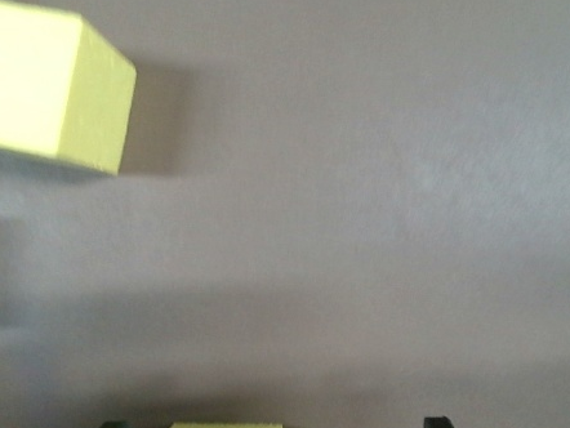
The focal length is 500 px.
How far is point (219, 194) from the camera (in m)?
0.269
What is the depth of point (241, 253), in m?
0.268
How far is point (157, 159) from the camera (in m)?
0.271
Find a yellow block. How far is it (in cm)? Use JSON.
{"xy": [26, 80], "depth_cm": 21.0}
